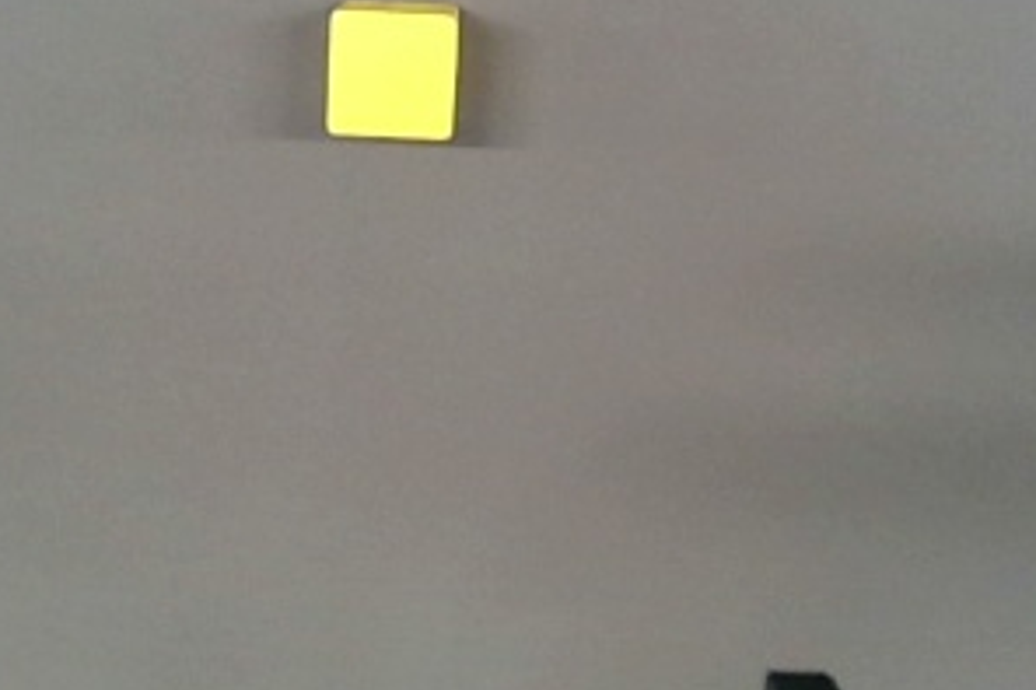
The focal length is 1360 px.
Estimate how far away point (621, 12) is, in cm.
57.0
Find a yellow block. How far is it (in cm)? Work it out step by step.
Position in the image: (393, 50)
Endpoints: (390, 136), (396, 3)
Size in pixels = √((396 - 390)² + (136 - 3)²) = 133 px
Real size ≈ 5.2 cm
Depth = focal length · real size / size in pixels = 1360 · 5.2 / 133 = 53.2 cm
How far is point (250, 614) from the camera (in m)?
0.640
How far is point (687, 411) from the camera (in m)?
0.610
